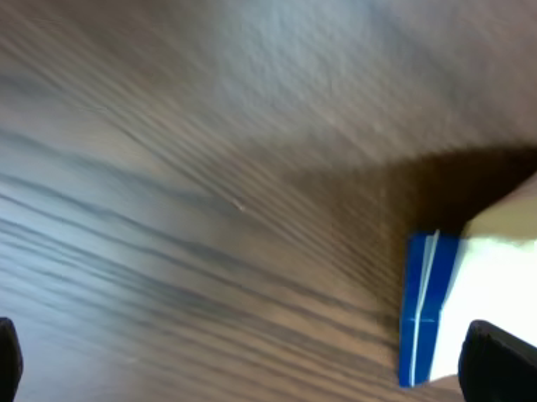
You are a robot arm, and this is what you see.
Question: From the wrist camera view, is the packet on the gripper's left side?
Answer: Nope.

Question: How far past the fingertips, in the pointing direction, is the packet? Report lengths in metres. Tell me briefly.
Answer: About 0.066 m.

